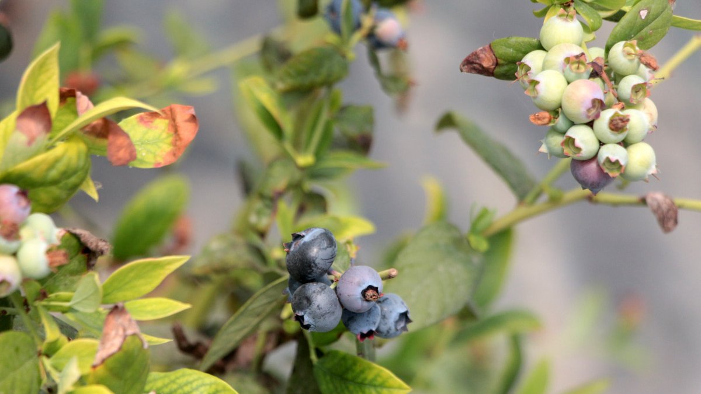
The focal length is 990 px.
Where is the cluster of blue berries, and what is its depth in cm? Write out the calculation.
Position in the image: (592, 103)
Edge pixels: (548, 19), (632, 180)
Size in pixels = sqrt((632 - 548)**2 + (180 - 19)**2) = 182 px
Physical size ~ 4.8 cm
Depth = focal length * physical size / size in pixels = 990 * 4.8 / 182 = 26.1 cm
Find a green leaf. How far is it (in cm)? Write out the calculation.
Position in the image: (434, 274)
Edge pixels: (416, 328), (451, 225)
Size in pixels = sqrt((451 - 416)**2 + (328 - 225)**2) = 109 px
Physical size ~ 3.6 cm
Depth = focal length * physical size / size in pixels = 990 * 3.6 / 109 = 32.7 cm
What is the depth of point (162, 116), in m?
0.258
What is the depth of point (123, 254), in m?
0.437
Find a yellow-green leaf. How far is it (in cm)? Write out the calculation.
Position in the image: (186, 383)
Edge pixels: (146, 380), (235, 390)
Size in pixels = sqrt((235 - 146)**2 + (390 - 380)**2) = 90 px
Physical size ~ 2.3 cm
Depth = focal length * physical size / size in pixels = 990 * 2.3 / 90 = 25.3 cm
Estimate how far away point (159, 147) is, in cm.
25.6
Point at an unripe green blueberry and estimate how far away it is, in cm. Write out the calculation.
Position in the image: (582, 101)
Edge pixels: (575, 122), (589, 80)
Size in pixels = sqrt((589 - 575)**2 + (122 - 80)**2) = 44 px
Physical size ~ 1.2 cm
Depth = focal length * physical size / size in pixels = 990 * 1.2 / 44 = 27.0 cm
